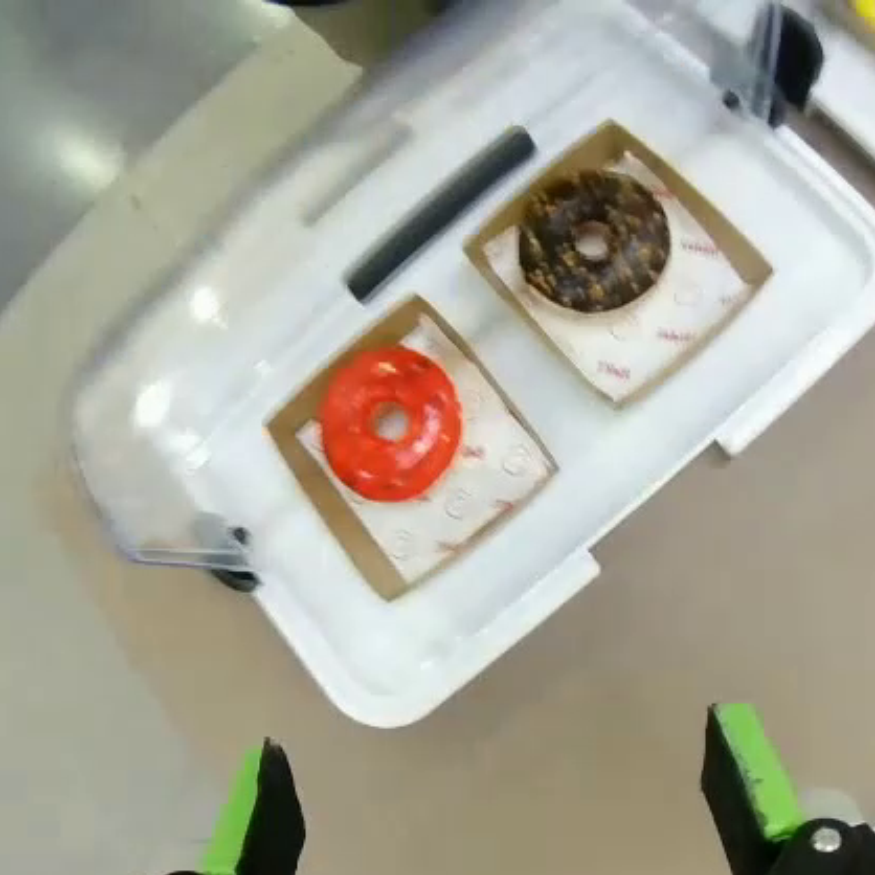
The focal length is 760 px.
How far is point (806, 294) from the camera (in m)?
0.416
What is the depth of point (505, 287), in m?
0.454
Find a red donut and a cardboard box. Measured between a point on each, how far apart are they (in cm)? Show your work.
Red donut: pixel (384, 469), depth ≈ 45.0 cm
Cardboard box: pixel (612, 141), depth ≈ 43.3 cm
Gap in the image plane ≈ 25.4 cm
Depth gap = 45.0 - 43.3 = 1.7 cm
Straight-line distance = √(gap in the image plane² + depth gap²) = √(25.4² + 1.7²) = 25.5 cm
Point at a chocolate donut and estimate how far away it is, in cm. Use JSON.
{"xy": [593, 235], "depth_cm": 42.7}
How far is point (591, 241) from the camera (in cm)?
42.8
